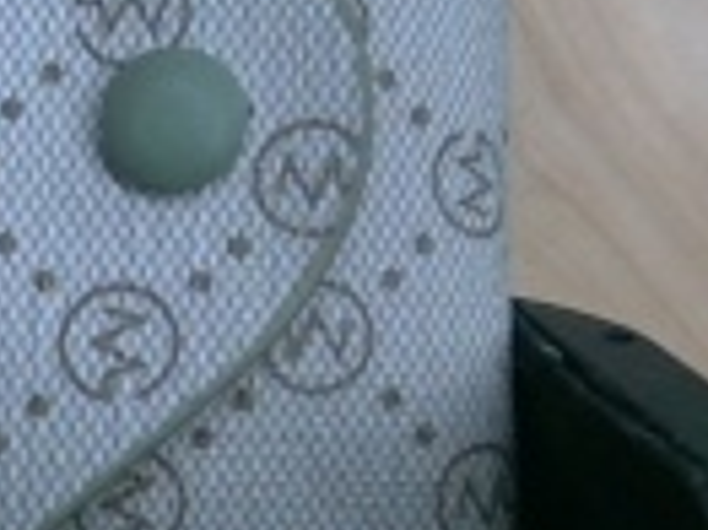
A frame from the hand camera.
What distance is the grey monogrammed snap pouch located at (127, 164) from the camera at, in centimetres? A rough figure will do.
Around 8 centimetres.
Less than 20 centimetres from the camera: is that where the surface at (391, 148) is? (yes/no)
Yes.
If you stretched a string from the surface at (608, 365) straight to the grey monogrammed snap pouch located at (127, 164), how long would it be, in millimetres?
Somewhere around 37 millimetres.
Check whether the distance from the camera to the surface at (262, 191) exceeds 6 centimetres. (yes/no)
Yes.
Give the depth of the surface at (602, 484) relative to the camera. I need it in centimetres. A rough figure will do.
About 9 centimetres.
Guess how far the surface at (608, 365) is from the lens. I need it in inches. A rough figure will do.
Its depth is about 4 inches.
